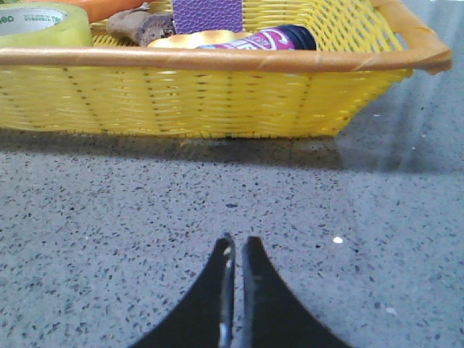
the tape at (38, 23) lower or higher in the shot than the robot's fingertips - Higher.
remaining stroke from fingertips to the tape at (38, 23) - 23.5 cm.
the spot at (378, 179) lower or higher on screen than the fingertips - Higher.
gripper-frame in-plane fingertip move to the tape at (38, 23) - Left by 16.6 cm and up by 7.8 cm.
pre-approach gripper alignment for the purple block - Left by 3.0 cm and up by 8.4 cm.
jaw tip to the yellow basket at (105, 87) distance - 12.3 cm.
